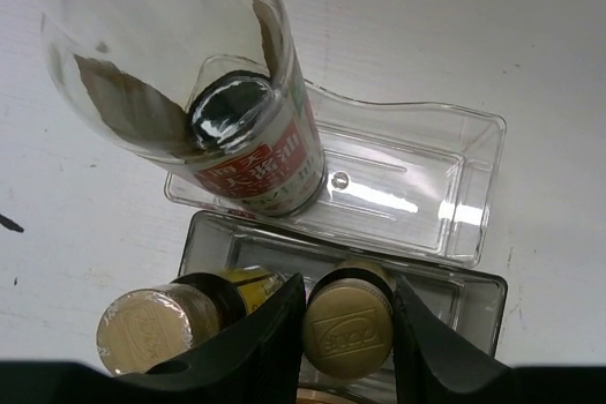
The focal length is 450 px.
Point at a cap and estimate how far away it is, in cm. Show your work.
Position in the image: (346, 328)
Endpoints: (347, 278), (347, 379)
Span in the image = 379 - 278 = 101 px
Physical span ≈ 2.8 cm
Depth = focal length · physical span / span in the image = 450 · 2.8 / 101 = 12.5 cm
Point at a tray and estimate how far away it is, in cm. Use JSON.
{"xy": [412, 166], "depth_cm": 29.4}
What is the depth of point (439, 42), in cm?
30.1
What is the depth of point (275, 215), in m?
0.255
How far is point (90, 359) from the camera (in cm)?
27.5
